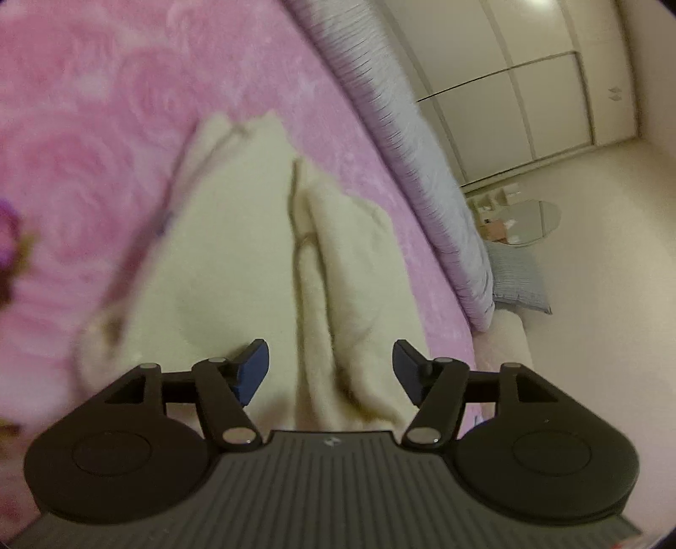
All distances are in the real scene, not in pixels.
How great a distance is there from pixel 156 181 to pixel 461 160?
89.29 inches

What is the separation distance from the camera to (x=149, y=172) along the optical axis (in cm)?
16.8

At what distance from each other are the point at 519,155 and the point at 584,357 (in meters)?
1.524

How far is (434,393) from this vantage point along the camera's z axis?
0.258 ft

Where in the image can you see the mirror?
[530,220]

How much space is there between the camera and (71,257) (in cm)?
11.1

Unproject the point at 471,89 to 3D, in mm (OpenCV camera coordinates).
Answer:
(897, -1190, 1631)

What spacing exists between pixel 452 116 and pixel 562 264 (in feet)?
3.856

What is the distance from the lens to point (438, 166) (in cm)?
92.5

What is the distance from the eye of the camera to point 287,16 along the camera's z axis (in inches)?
19.55

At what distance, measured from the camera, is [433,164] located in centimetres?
87.6

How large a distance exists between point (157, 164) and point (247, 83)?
0.200m

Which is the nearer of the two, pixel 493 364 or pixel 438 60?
pixel 493 364

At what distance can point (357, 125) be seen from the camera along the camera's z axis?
658 millimetres

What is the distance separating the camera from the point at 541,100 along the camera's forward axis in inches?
61.74

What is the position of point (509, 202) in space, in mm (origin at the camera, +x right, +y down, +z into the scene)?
(1227, -500, 1888)

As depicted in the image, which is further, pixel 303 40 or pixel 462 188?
pixel 462 188

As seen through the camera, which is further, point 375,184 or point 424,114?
point 424,114
